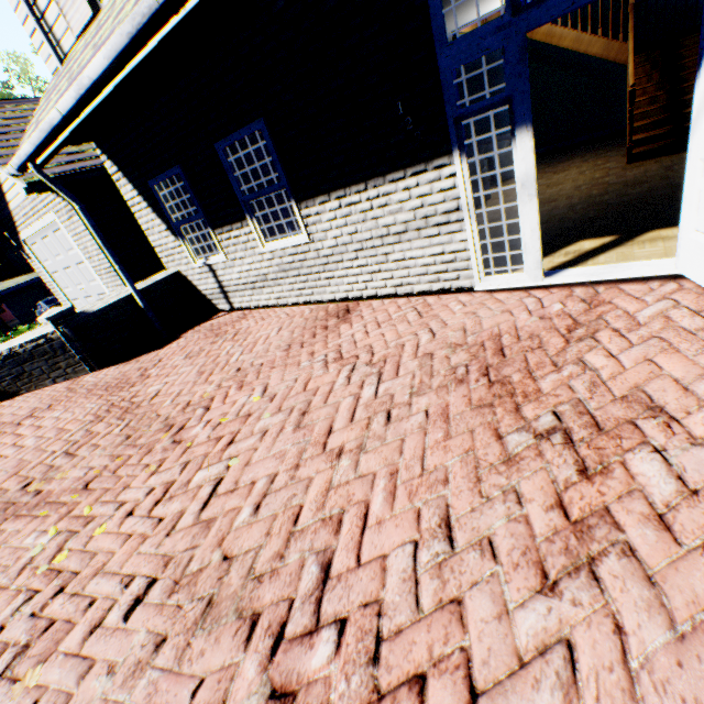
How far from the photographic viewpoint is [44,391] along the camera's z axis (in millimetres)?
5844

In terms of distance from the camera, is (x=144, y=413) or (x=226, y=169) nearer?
(x=144, y=413)

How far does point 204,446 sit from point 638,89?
1046 cm

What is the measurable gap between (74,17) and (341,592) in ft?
25.0

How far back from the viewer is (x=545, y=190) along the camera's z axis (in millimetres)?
7094

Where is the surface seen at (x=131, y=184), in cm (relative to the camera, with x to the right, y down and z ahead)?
(-408, -310, 651)

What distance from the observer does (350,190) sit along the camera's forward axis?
4.40 meters

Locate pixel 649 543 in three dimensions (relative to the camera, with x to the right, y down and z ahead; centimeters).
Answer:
(133, 86, 157)

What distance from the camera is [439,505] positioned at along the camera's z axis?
6.70 feet

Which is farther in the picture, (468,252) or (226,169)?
(226,169)

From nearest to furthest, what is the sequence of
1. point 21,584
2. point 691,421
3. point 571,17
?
point 691,421
point 21,584
point 571,17

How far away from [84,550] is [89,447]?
1663 millimetres

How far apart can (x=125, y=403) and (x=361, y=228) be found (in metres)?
3.87

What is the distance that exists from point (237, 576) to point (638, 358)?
3.08 metres

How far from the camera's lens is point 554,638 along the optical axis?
1393 millimetres

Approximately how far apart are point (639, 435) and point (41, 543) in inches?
166

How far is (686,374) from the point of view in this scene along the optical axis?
7.60 feet

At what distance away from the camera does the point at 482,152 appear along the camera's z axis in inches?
382

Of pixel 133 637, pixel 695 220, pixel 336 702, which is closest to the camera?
pixel 336 702

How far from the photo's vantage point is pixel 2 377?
19.0ft

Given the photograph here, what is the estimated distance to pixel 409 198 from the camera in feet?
13.4

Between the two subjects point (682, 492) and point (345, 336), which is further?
point (345, 336)

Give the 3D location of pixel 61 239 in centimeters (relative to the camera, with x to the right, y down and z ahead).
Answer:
(-777, -301, 941)
